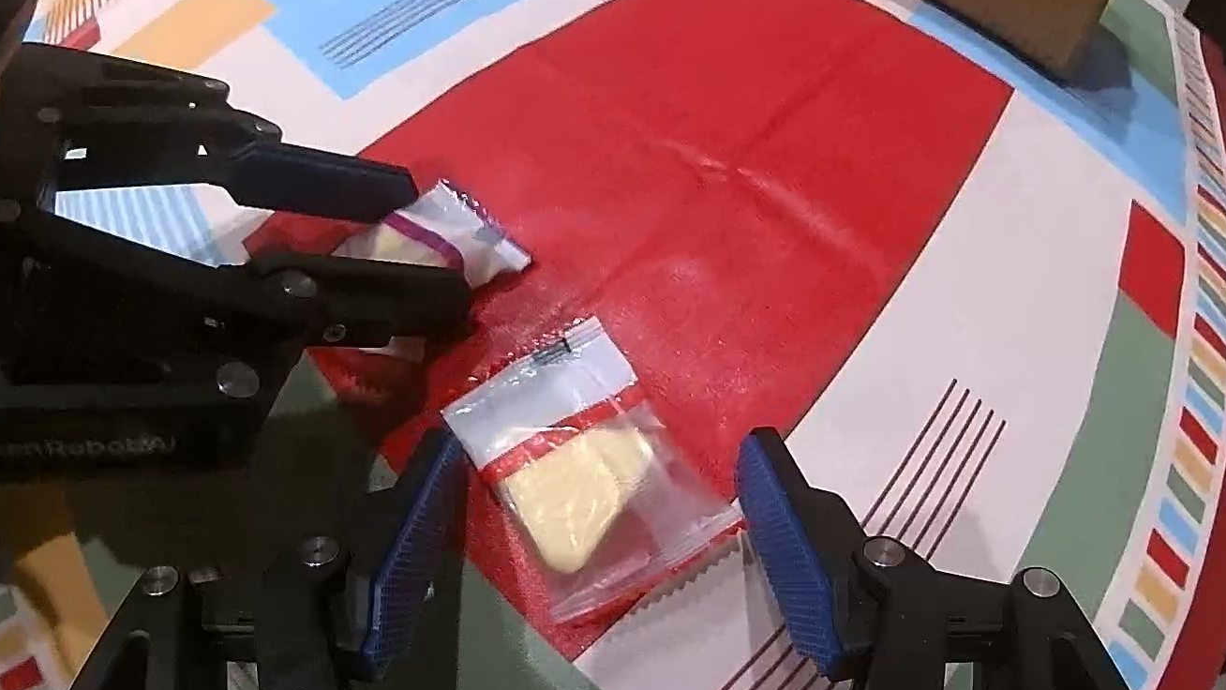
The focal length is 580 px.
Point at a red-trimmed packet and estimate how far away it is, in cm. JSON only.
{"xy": [562, 429], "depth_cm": 12.0}
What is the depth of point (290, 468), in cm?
12.6
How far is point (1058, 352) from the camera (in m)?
0.13
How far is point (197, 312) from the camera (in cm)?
7.9
